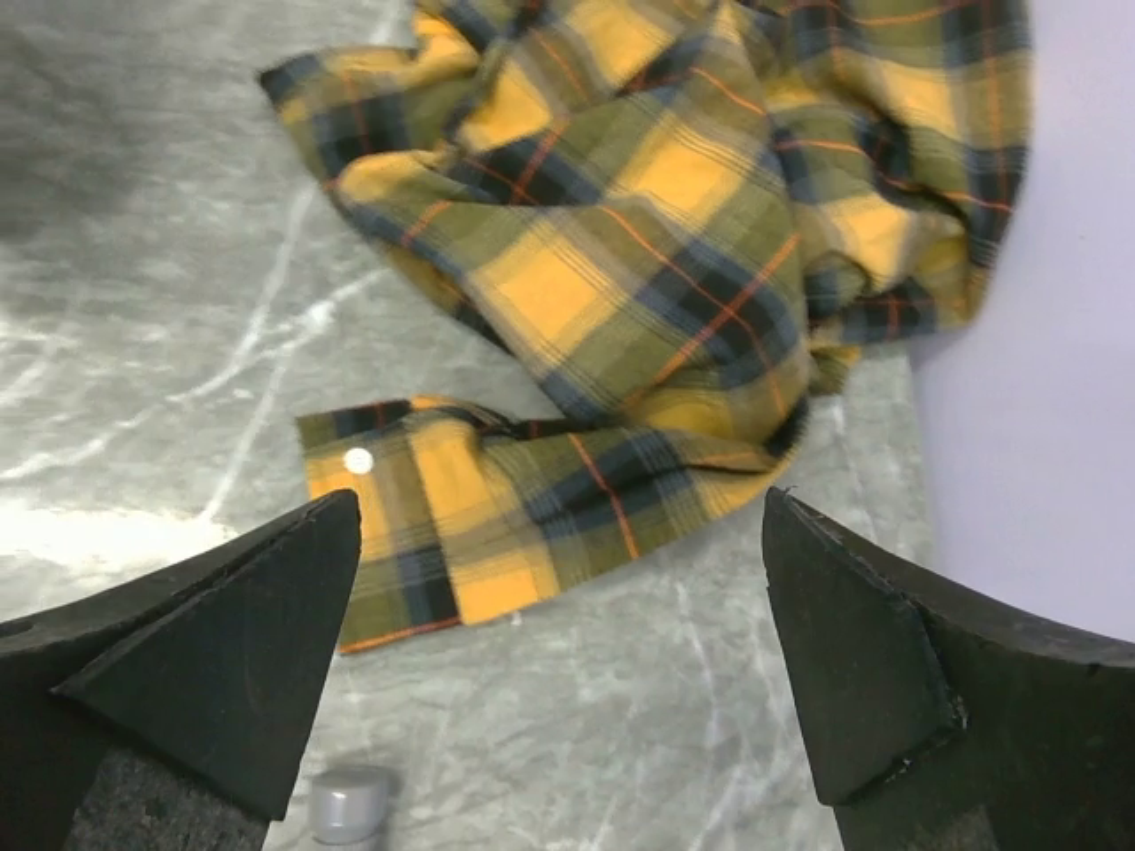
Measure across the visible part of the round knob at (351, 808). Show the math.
Real size ≈ 3.3 cm
Edge pixels: (309, 808), (385, 808)
Apparent size = 385 - 309 = 76 px
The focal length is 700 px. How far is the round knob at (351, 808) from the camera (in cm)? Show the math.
Depth = focal length · real size / apparent size = 700 · 3.3 / 76 = 30.4 cm
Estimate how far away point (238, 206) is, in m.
0.366
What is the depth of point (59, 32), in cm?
36.3
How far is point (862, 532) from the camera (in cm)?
42.0
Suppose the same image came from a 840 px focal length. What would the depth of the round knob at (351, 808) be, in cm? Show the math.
Depth = focal length · real size / apparent size = 840 · 3.3 / 76 = 36.5 cm
